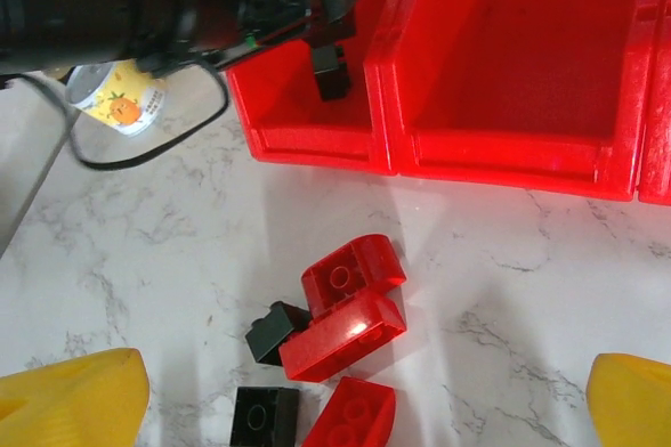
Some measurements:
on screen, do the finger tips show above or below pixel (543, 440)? above
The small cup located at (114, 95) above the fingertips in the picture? yes
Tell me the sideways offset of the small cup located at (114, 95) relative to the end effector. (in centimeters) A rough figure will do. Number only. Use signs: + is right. -25
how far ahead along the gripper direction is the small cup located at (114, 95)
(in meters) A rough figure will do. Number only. 0.37
